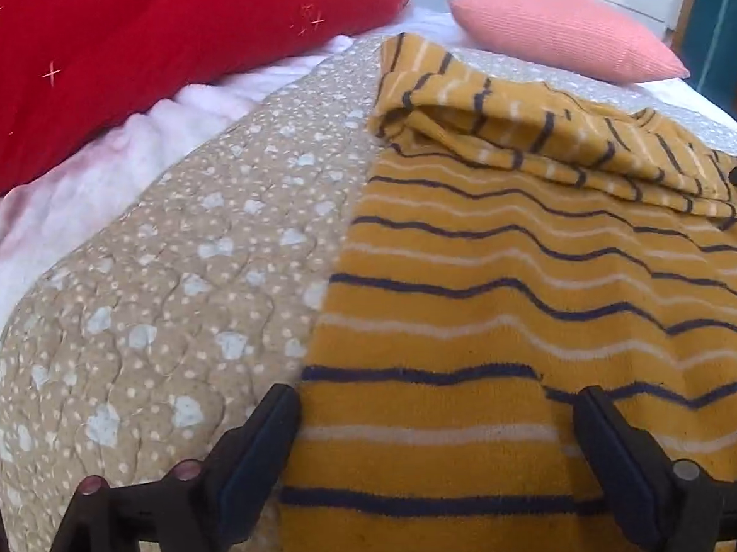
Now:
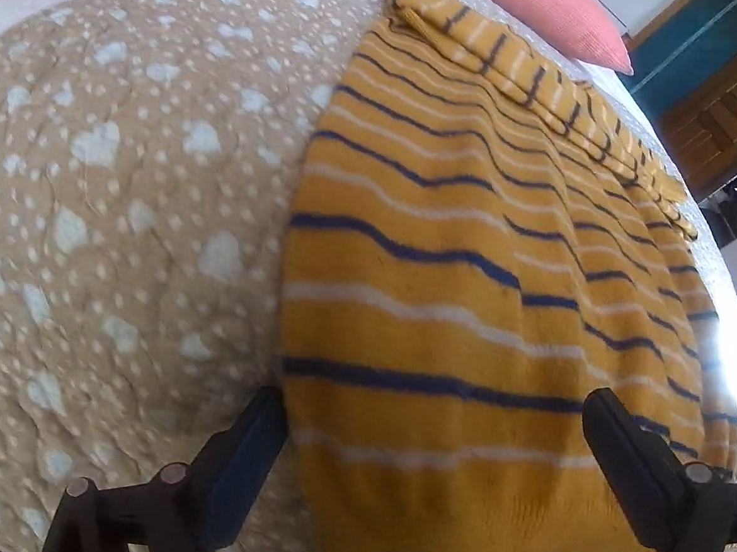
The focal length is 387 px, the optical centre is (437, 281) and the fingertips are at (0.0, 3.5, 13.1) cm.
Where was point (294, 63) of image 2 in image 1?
[280, 265]
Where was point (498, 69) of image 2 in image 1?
[535, 154]
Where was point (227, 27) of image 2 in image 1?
[206, 245]
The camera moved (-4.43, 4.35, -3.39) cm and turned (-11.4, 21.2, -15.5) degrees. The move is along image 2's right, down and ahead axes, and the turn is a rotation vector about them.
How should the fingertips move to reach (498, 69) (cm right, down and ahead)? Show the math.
In image 1: (535, 154)
Lens distortion: significant, but it mostly cancels in the depth
Without the rotation = (535, 154) rotated by (11.4, -21.2, 15.5) degrees = (435, 83)
Parallax in x = 435 - 498 = -63 px
Pixels from centre = 435 - 437 = -2 px
Depth = (focal length · move right - pixels from centre · move ahead) / parallax = (387 · (-4.43) - (-2) · (-3.39)) / (-63) = (-1714.41 - 6.78) / (-63) = -1721.19 / (-63) = 27.3 cm
Right of the camera ≈ 4.9 cm
Down from the camera ≈ -16.9 cm
From the fingertips = (right, down, depth) - fingertips = (4.9, -16.9, 27.3) - (0.0, 3.5, 13.1) = (4.9, -20.4, 14.2) cm
If I closed now, would that point be between the fingertips? no
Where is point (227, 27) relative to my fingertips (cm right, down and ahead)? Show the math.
In image 1: (206, 245)
Lens distortion: too large to triangulate
Estimated depth ≈ 13.6 cm
Right of the camera ≈ -10.1 cm
Down from the camera ≈ -12.3 cm
From the fingertips = (right, down, depth) - fingertips = (-10.1, -12.3, 13.6) - (0.0, 3.5, 13.1) = (-10.1, -15.8, 0.5) cm
If I closed now, would that point be between the fingertips? no
